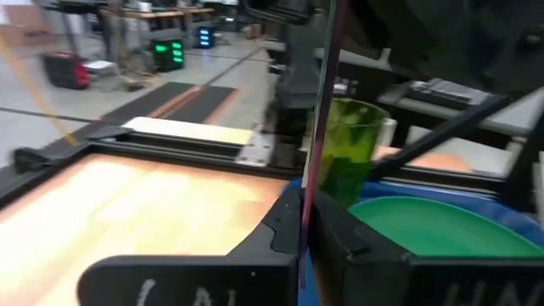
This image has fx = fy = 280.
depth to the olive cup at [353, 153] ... 12.5 inches
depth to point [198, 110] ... 119.8 inches
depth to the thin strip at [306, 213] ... 3.5 inches
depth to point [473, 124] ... 14.6 inches
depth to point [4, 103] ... 116.8 inches
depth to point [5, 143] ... 88.1 inches
